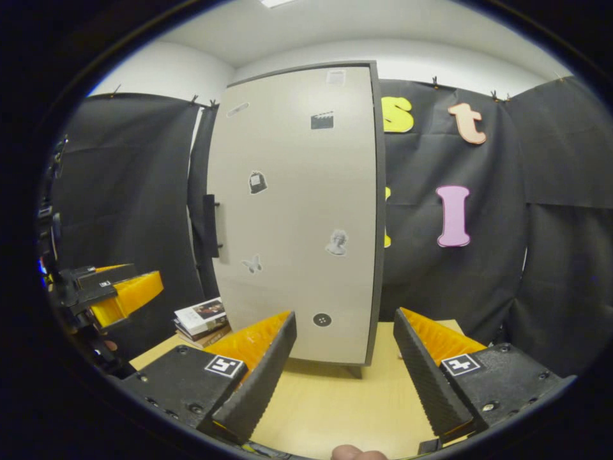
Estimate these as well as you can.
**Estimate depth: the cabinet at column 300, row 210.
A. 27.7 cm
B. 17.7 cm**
A

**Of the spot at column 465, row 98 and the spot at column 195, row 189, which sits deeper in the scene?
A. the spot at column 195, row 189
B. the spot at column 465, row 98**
A

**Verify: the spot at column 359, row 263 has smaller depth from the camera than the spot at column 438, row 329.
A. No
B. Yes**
A

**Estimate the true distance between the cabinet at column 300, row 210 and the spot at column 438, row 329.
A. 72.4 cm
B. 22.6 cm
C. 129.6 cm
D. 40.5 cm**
B

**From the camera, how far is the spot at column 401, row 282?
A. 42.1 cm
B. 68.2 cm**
B

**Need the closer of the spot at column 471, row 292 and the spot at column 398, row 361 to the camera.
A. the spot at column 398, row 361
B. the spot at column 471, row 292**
A

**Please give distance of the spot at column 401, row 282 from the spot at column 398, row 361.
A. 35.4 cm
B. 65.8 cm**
A

